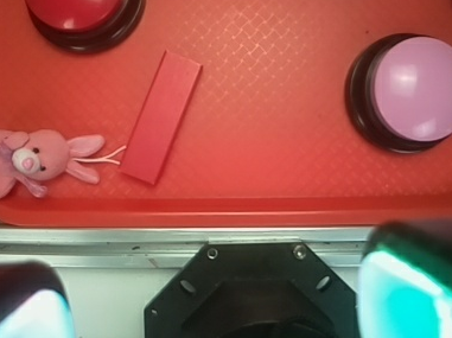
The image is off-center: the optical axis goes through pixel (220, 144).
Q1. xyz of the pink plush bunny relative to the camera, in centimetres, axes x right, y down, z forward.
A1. -12.2, 0.8, 25.2

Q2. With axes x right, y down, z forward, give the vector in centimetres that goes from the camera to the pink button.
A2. 13.1, -3.7, 25.7

